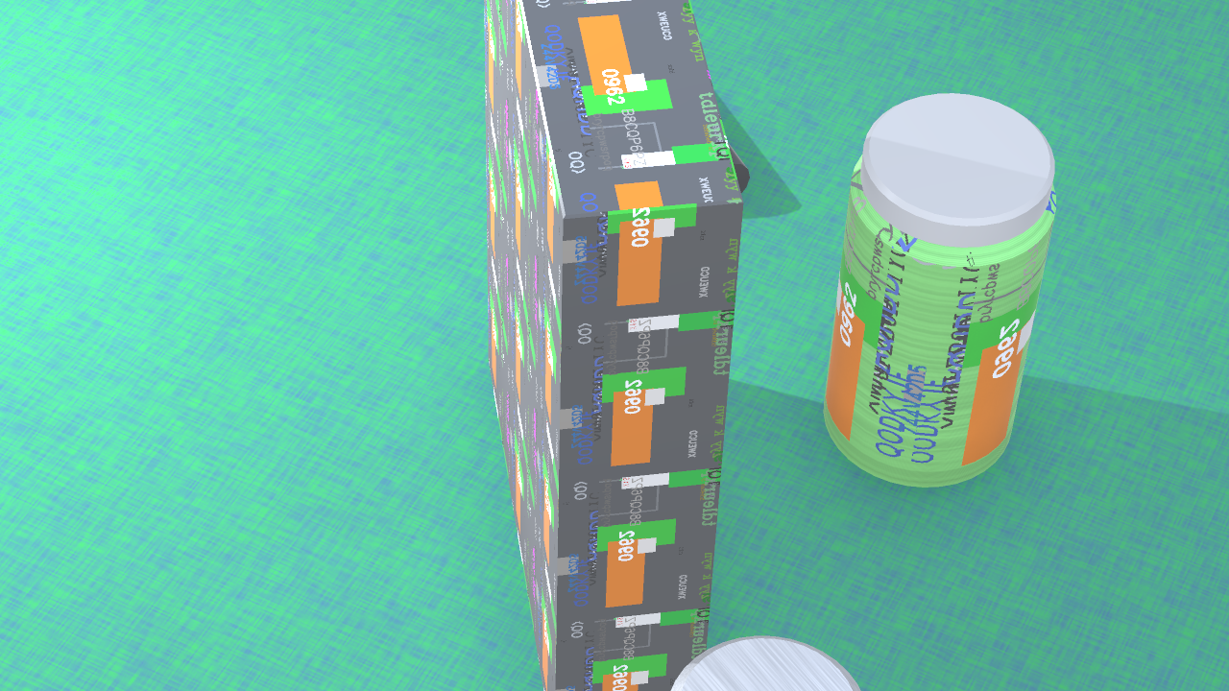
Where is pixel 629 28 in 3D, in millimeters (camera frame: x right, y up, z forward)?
(5, 100, 882)

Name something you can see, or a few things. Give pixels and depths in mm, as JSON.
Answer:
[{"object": "jar", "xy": [938, 288], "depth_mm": 1031}]

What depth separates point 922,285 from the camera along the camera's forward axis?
3.386 feet

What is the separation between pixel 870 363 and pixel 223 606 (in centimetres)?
26.7

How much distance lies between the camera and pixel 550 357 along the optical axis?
901 millimetres

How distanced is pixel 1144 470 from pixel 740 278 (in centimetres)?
19.2

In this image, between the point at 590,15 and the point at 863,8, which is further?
the point at 863,8

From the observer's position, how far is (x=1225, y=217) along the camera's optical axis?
48.51 inches

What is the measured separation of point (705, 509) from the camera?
0.936 m

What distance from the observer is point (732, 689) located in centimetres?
90.4

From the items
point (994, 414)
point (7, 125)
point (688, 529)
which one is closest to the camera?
point (688, 529)

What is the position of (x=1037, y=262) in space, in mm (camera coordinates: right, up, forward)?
(158, 31, 1043)

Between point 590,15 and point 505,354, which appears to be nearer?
point 590,15

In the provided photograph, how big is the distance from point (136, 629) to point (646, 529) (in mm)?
235

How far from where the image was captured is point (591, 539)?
3.081 ft

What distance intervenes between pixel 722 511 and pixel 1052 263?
20.4 cm

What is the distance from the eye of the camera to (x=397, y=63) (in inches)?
50.66

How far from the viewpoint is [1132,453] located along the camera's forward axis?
1.138 m
